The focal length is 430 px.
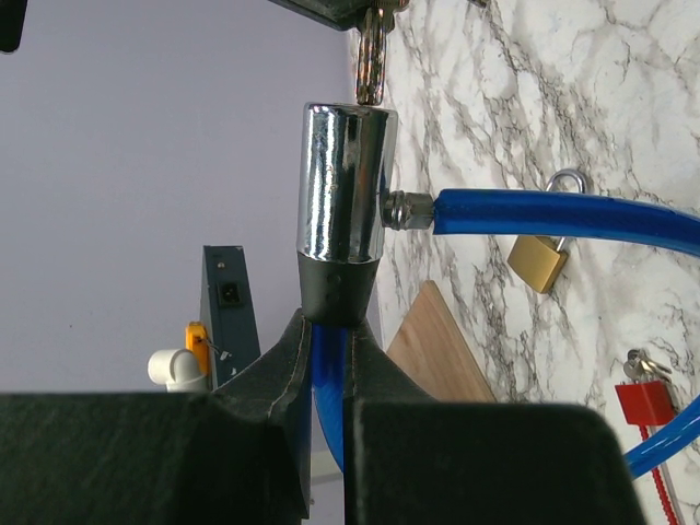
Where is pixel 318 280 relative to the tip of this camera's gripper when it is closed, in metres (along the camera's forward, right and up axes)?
(-0.033, -0.003, 0.015)

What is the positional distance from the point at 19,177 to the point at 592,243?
29.96 inches

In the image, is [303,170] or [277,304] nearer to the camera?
[303,170]

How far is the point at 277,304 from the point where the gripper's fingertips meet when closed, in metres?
0.61

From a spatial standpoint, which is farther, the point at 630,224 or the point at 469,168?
the point at 469,168

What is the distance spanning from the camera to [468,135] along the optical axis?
52.2 cm

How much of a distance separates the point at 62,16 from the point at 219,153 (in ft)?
1.05

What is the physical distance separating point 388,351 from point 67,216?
54.9cm

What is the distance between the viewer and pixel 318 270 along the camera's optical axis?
0.12 meters

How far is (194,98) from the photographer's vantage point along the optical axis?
0.75 meters

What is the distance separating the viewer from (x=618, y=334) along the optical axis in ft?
1.16

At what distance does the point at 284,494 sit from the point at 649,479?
0.06 m

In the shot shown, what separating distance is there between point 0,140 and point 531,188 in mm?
741

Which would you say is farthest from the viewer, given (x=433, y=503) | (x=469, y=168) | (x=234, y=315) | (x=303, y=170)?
(x=469, y=168)

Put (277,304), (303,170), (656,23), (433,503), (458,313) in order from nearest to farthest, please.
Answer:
(433,503), (303,170), (656,23), (458,313), (277,304)

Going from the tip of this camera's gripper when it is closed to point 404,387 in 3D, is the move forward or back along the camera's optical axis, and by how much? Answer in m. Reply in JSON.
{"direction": "back", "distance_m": 0.067}

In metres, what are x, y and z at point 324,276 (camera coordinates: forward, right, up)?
(0.115, -0.008, -0.002)

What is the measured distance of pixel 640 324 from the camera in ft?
1.09

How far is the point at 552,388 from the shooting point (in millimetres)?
419

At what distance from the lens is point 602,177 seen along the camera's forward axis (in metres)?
0.36

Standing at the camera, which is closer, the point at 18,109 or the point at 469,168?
the point at 469,168

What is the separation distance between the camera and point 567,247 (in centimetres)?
39.5

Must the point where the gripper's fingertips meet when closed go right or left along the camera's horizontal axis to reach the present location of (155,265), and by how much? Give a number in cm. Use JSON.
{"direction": "left", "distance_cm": 30.8}

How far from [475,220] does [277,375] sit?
0.06 metres

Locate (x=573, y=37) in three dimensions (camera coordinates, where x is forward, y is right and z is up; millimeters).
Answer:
(377, 196, 204)

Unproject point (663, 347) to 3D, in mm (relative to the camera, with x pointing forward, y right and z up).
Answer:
(319, 234, -60)

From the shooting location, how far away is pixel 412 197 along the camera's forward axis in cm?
11.3
